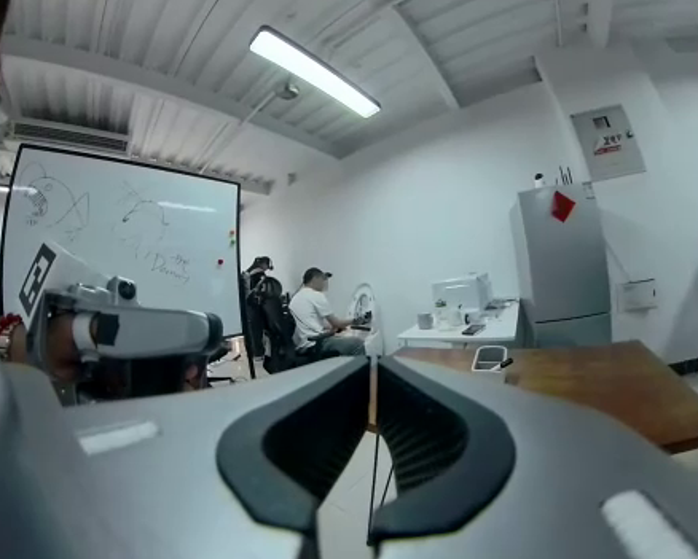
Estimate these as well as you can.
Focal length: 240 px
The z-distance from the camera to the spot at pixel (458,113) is 197 centimeters.
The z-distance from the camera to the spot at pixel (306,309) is 212 centimeters.
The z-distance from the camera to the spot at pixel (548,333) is 122 centimeters.
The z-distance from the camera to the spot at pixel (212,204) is 124 centimeters.
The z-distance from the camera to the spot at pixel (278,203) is 421 centimeters.
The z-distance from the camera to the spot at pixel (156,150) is 259 centimeters.
